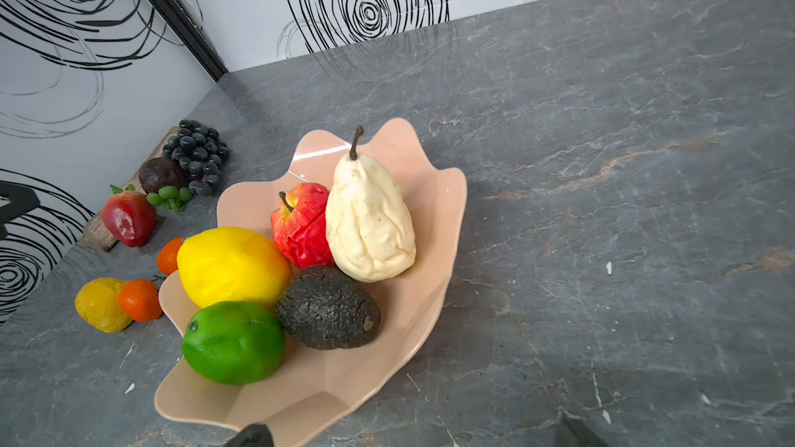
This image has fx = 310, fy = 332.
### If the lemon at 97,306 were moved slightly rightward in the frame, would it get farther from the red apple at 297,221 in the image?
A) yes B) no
B)

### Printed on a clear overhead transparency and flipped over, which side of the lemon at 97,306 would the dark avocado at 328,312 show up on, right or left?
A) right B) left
B)

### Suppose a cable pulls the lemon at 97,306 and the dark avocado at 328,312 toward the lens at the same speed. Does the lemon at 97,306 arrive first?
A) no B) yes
A)

